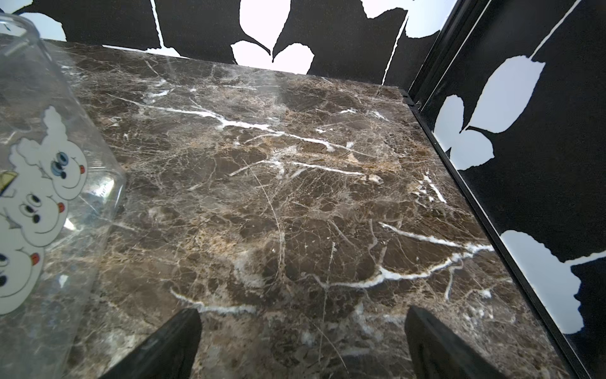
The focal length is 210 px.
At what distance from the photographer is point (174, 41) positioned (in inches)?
13.81

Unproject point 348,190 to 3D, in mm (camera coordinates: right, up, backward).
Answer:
(52, 4, -229)

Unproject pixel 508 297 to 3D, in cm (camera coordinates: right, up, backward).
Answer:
(18.1, -8.3, -18.4)

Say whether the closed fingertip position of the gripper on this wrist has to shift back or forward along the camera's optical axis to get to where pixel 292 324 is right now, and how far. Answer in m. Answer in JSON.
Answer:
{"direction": "forward", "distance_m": 0.054}

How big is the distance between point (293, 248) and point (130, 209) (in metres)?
0.141

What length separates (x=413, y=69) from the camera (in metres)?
0.405

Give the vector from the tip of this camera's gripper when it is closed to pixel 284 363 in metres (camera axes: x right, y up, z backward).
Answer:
(-0.010, -0.050, -0.040)

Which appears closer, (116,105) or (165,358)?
(165,358)

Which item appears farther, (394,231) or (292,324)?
(394,231)

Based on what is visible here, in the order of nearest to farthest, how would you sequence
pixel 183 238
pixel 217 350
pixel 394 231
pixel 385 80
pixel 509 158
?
pixel 217 350 < pixel 183 238 < pixel 394 231 < pixel 509 158 < pixel 385 80

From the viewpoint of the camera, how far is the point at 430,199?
0.239 meters

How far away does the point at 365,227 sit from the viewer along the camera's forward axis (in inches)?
8.05

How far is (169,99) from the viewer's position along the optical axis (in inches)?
10.73

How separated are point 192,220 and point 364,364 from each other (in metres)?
0.165

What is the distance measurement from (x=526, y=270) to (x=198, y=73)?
1.629 ft

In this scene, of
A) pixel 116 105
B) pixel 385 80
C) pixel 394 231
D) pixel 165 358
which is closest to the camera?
pixel 165 358

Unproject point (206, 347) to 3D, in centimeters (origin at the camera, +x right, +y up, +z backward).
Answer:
(-6.0, -9.0, -13.4)

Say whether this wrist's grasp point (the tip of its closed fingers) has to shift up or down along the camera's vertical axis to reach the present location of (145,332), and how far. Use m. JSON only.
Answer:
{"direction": "down", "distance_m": 0.030}

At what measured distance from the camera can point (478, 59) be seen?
0.325 meters

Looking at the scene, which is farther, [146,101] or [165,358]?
[146,101]

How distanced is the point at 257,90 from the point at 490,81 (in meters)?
0.339

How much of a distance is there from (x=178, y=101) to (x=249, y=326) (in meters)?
0.264

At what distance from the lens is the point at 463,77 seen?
348mm

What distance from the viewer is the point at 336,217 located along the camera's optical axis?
20.6 cm

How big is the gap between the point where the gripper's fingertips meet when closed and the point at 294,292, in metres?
0.069

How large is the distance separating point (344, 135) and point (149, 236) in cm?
23.8

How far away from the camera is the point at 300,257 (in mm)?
177
